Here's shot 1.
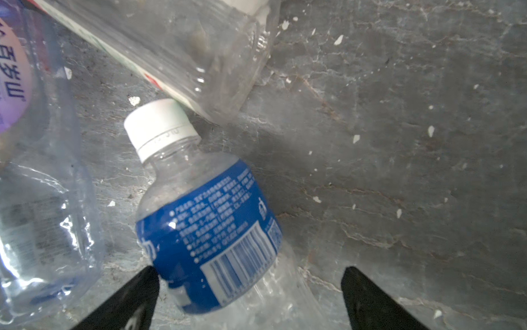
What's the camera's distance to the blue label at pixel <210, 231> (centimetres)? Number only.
7.4
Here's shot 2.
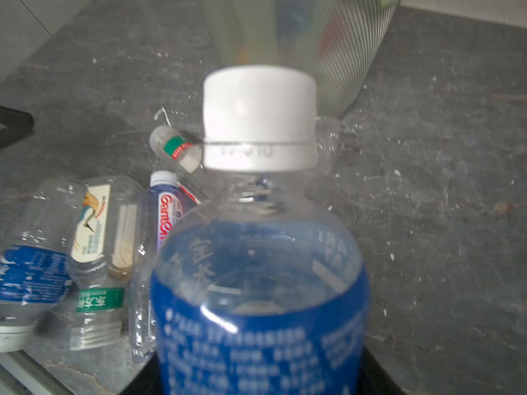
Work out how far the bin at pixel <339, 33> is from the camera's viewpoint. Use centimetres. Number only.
19.9
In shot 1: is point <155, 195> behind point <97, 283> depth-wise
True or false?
False.
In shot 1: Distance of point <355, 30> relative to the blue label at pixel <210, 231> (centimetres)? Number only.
14.6
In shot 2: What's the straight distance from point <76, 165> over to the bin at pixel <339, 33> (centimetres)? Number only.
38.9
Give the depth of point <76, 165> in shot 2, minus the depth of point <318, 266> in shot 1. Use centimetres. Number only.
19.5
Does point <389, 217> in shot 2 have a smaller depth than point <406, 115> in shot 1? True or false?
False.
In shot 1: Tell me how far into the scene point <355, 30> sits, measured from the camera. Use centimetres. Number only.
12.9
